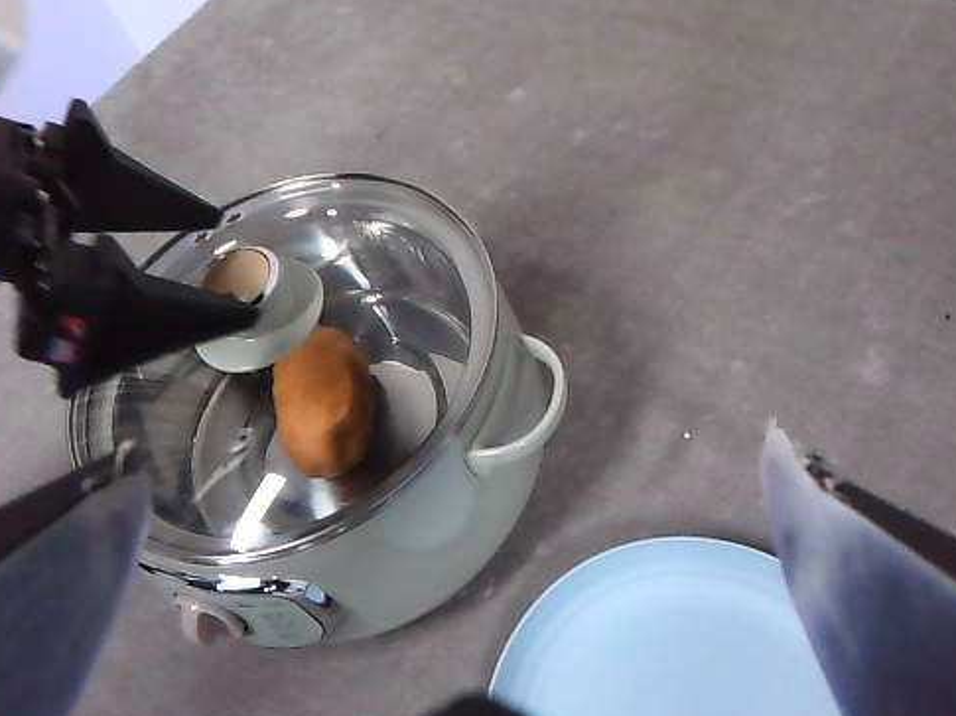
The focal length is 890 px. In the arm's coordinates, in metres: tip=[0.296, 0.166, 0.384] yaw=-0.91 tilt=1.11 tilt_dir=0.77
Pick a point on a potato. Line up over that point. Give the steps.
Potato: pixel (330, 403)
Spot straight below the gripper: below the picture
Error right in the picture ≈ -0.128 m
Error up in the picture ≈ 0.207 m
Picture right, in the arm's axes = (cos(yaw), sin(yaw)) = (cos(-0.91), sin(-0.91)) = (0.614, -0.790)
Picture up, in the arm's axes = (-sin(yaw), cos(yaw)) = (0.790, 0.614)
Move = error right · picture right + error up · picture up = -0.128 · (0.614, -0.790) + 0.207 · (0.790, 0.614) = (0.085, 0.228) m
Target = tip + move = (0.296, 0.166) + (0.085, 0.228) = (0.381, 0.394) m
Length of the move = √(0.085² + 0.228²) = 0.243 m
Lined up before the move (within 0.02 m)? 0.243 ≥ 0.02, so no
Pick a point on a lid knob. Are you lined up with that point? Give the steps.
Lid knob: pixel (267, 306)
Spot straight below the gripper: below the picture
Error right in the picture ≈ -0.145 m
Error up in the picture ≈ 0.228 m
Picture right, in the arm's axes = (cos(yaw), sin(yaw)) = (cos(-0.91), sin(-0.91)) = (0.614, -0.790)
Picture up, in the arm's axes = (-sin(yaw), cos(yaw)) = (0.790, 0.614)
Move = error right · picture right + error up · picture up = -0.145 · (0.614, -0.790) + 0.228 · (0.790, 0.614) = (0.091, 0.255) m
Target = tip + move = (0.296, 0.166) + (0.091, 0.255) = (0.387, 0.421) m
Length of the move = √(0.091² + 0.255²) = 0.271 m
Lined up (within 0.02 m)? 0.271 ≥ 0.02, so no
